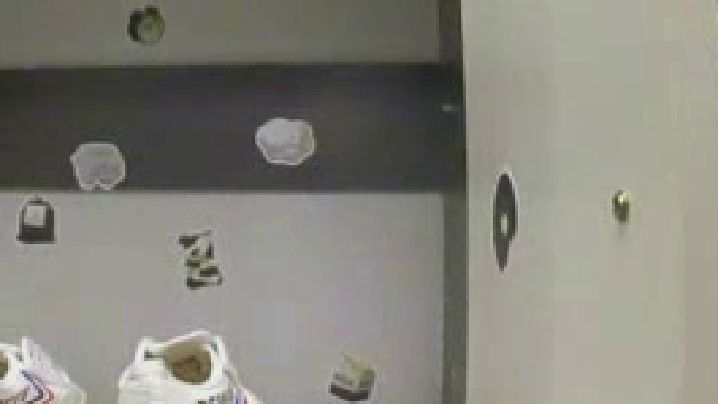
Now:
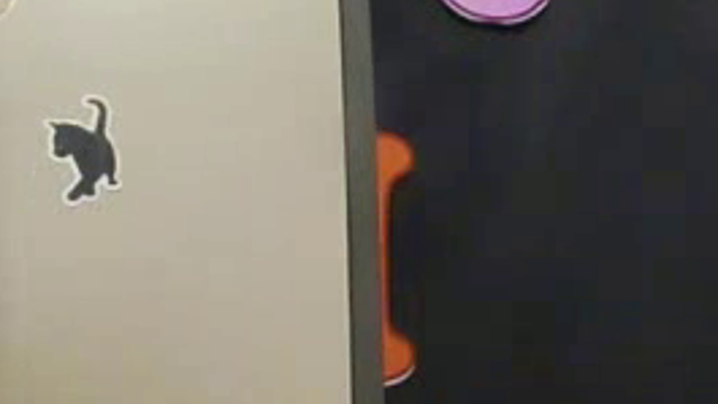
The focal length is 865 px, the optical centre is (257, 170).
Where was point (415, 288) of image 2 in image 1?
hidden
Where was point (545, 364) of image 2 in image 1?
hidden
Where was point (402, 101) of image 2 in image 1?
hidden
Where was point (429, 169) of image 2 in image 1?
hidden
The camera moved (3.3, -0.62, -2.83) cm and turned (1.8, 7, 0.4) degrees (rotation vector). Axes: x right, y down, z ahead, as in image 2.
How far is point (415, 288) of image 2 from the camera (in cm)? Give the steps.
Same point in image 1: hidden, so can't triangulate
Depth ~ 94.5 cm
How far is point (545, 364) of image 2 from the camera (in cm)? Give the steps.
Same point in image 1: hidden, so can't triangulate
Depth ~ 91.6 cm
